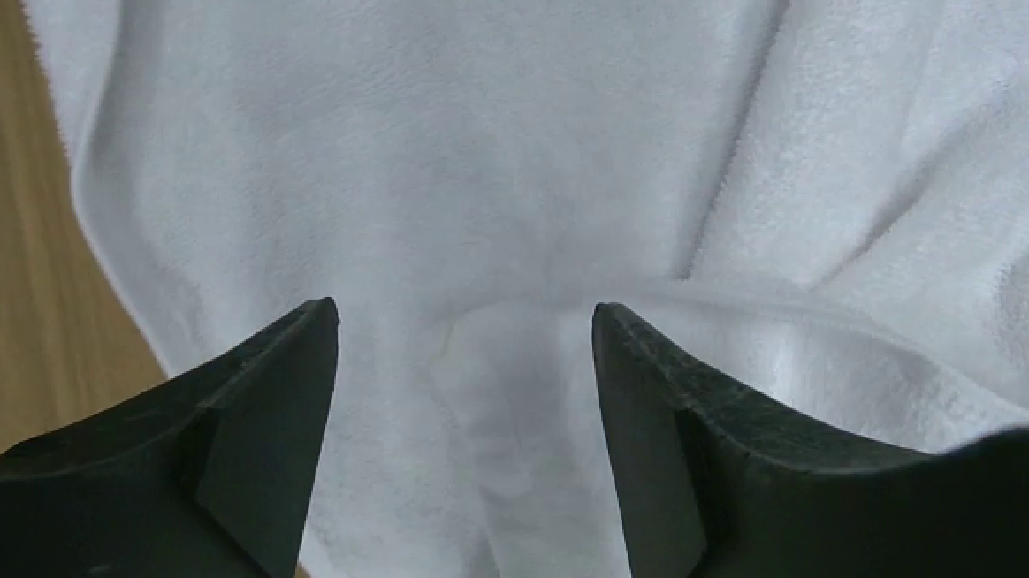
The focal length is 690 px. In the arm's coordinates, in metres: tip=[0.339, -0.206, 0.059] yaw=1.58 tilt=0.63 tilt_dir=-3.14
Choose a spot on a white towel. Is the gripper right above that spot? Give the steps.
White towel: at (469, 71)
Going straight down, the gripper lands at: (469, 263)
Offset right in the image ≈ 0.001 m
Offset up in the image ≈ 0.050 m
Image right, in the arm's axes = (cos(yaw), sin(yaw)) = (cos(1.58), sin(1.58)) = (-0.009, 1.000)
Image up, in the arm's axes = (-sin(yaw), cos(yaw)) = (-1.000, -0.009)
Move = offset right * image right + offset up * image up = 0.001 * (-0.009, 1.000) + 0.050 * (-1.000, -0.009) = (-0.050, 0.001) m
Goal = tip + move = (0.339, -0.206) + (-0.050, 0.001) = (0.289, -0.205) m
Distance to move = sqrt((-0.050)^2 + 0.001^2) = 0.050 m
Lined up (within 0.02 m)? 0.050 >= 0.02, so no
